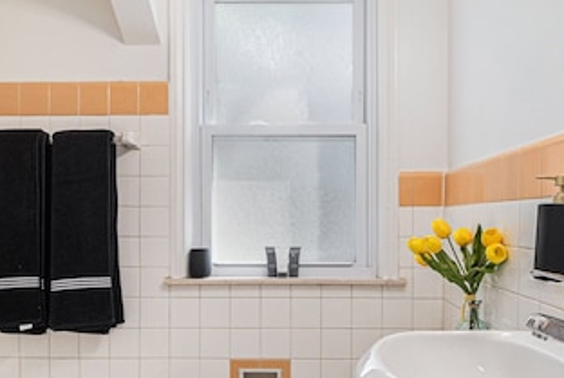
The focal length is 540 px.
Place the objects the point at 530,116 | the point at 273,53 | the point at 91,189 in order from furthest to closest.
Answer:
the point at 273,53 → the point at 91,189 → the point at 530,116

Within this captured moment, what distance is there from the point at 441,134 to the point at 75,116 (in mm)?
1353

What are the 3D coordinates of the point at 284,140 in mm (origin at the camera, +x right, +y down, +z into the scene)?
(11, -186, 2145)

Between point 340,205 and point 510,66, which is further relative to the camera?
point 340,205

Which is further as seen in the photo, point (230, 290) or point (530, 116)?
point (230, 290)

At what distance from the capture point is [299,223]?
2.13 m

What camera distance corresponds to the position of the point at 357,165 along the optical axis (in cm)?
211

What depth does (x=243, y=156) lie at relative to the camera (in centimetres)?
214

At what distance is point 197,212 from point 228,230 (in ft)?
0.47

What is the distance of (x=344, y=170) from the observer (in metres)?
2.13

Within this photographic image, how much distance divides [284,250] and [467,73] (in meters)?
0.92

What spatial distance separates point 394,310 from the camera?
75.8 inches

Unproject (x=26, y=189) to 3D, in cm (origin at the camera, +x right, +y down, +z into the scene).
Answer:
(-88, 1, 186)

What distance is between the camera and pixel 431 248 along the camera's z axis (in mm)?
1558

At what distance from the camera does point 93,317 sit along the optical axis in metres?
1.80

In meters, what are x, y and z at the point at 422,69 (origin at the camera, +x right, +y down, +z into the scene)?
(0.52, -0.43, 2.01)

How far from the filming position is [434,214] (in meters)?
1.97

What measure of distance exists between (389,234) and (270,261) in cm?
47

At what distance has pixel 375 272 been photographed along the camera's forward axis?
6.72 feet

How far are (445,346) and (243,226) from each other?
48.4 inches

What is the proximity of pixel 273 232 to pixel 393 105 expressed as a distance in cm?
66

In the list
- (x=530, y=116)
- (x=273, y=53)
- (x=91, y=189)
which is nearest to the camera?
(x=530, y=116)

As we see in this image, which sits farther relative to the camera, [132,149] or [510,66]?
[132,149]
